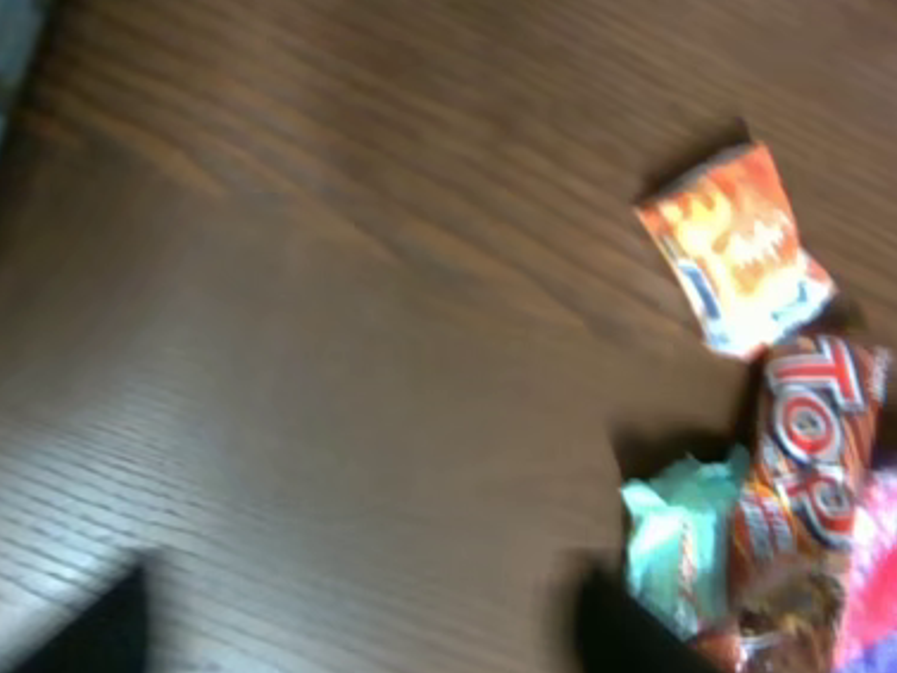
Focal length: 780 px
[INFO] required jaw opening for the small orange packet seen at (760, 288): 5.0 cm
[INFO] length of the small orange packet seen at (760, 288): 7.8 cm
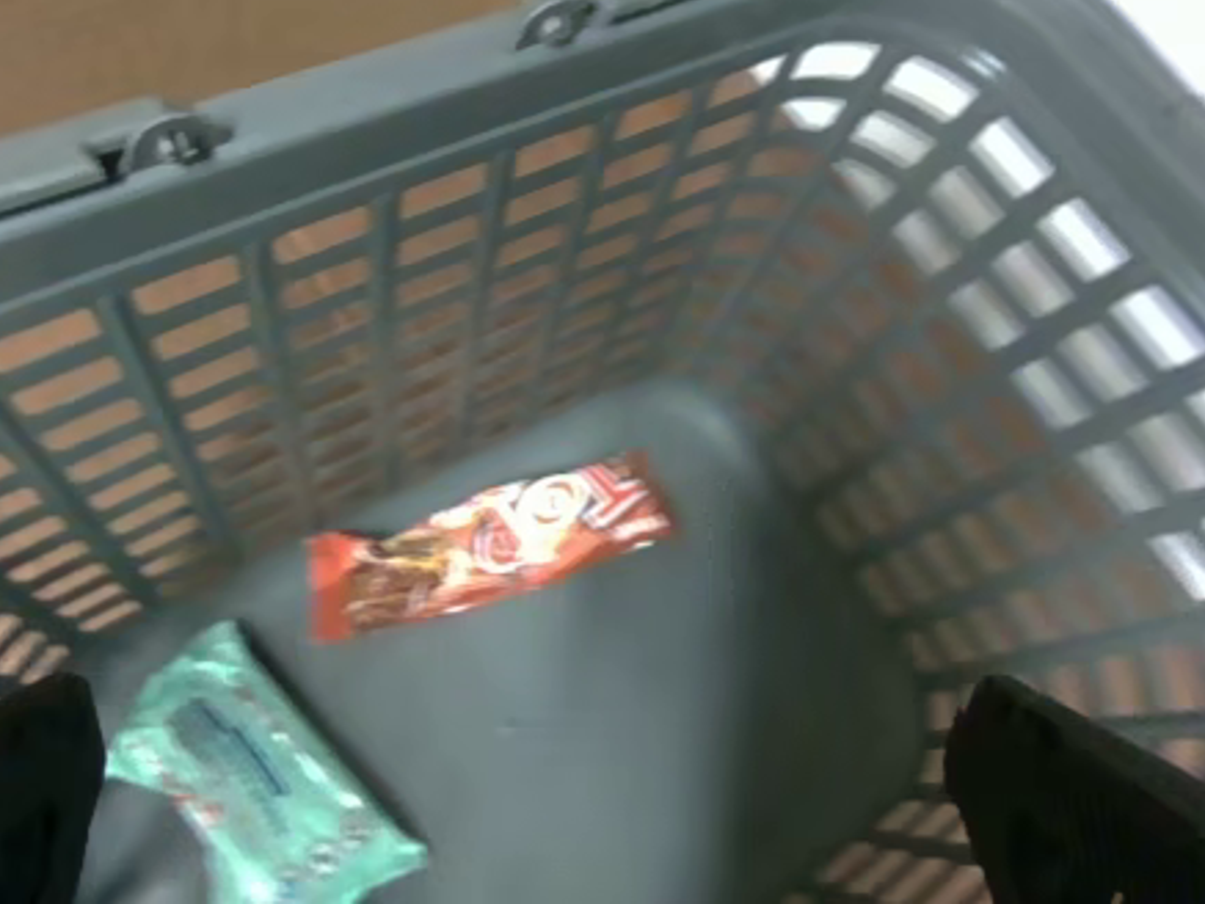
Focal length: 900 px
[INFO] required jaw opening for the small packet seen at (544, 527): 4.8 cm
[INFO] length of the small packet seen at (544, 527): 16.8 cm
